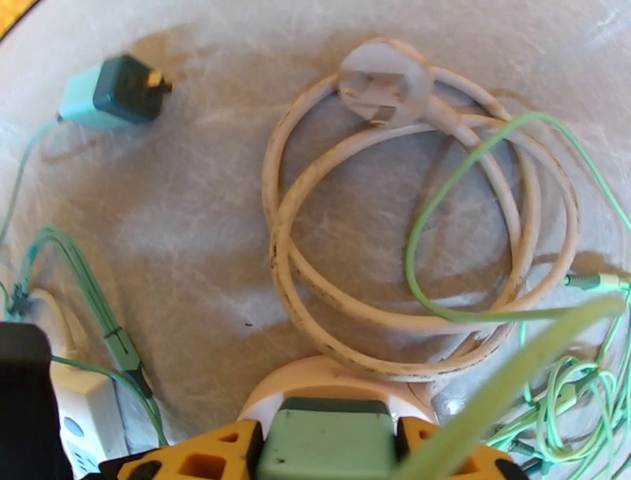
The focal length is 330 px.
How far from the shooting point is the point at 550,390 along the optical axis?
0.385ft

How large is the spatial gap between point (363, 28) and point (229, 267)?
0.128 m

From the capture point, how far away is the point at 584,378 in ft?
0.404

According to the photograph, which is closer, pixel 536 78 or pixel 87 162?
pixel 536 78

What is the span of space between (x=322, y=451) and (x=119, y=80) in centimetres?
15.6

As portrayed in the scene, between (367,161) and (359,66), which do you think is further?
(367,161)

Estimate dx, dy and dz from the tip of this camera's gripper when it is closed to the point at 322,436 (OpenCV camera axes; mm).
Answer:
(-4, 0, -8)

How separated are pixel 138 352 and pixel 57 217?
0.331 feet

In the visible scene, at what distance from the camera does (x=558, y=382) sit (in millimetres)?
119

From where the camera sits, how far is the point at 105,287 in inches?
5.99

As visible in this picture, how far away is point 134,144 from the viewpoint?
0.142 metres

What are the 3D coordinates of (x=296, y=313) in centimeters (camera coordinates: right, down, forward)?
(-1.3, 2.2, 13.2)

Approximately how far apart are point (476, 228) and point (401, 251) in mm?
35

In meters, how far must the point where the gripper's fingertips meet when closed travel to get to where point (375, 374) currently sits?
0.037

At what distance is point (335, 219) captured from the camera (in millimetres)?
138

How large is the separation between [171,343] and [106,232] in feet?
0.229

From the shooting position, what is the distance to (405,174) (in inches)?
5.25

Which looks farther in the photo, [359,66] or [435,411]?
[435,411]

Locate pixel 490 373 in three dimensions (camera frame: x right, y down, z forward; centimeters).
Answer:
(7.8, 5.6, 13.9)

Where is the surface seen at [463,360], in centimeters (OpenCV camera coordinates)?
(5.6, 4.2, 12.5)

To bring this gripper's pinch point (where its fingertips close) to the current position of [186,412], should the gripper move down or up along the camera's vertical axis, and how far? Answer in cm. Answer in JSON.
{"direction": "down", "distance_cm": 3.5}

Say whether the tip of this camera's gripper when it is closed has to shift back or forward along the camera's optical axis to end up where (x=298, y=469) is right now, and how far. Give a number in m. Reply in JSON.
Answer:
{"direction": "back", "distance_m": 0.021}

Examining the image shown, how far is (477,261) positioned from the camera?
13.4cm

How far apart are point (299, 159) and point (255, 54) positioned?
0.059 metres

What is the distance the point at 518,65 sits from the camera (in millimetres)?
121
